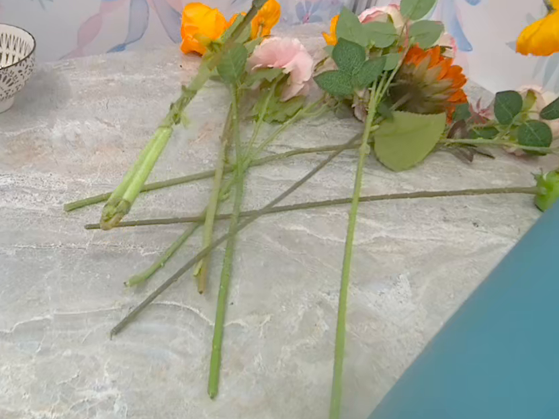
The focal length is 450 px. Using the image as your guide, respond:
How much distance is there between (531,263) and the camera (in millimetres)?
140

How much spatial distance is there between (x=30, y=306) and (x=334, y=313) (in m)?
0.218

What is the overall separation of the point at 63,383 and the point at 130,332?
5.2 centimetres

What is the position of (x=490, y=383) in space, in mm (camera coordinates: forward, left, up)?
(146, -60, -48)

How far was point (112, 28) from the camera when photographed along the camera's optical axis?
60.4 centimetres

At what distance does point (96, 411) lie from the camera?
0.831 feet

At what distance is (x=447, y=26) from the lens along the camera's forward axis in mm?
727

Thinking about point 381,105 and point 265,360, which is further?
point 381,105

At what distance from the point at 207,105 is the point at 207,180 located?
0.129m

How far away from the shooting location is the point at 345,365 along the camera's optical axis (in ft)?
1.034

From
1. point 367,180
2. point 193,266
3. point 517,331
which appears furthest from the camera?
point 367,180

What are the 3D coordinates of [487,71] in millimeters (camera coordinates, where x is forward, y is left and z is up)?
(695, -278, 178)

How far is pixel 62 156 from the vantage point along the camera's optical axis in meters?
0.407

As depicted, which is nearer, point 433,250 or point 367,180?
point 433,250

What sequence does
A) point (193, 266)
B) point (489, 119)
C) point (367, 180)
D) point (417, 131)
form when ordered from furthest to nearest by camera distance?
point (489, 119)
point (417, 131)
point (367, 180)
point (193, 266)

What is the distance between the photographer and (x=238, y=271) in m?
0.353

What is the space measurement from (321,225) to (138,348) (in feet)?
0.623

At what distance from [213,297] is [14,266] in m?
0.151

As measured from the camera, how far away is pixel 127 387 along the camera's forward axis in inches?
10.53

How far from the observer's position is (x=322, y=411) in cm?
28.8

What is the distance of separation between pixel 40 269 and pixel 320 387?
0.214 metres

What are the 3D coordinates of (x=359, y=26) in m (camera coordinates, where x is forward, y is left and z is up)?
(0.559, -0.087, 0.200)

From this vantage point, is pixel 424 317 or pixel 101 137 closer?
pixel 424 317
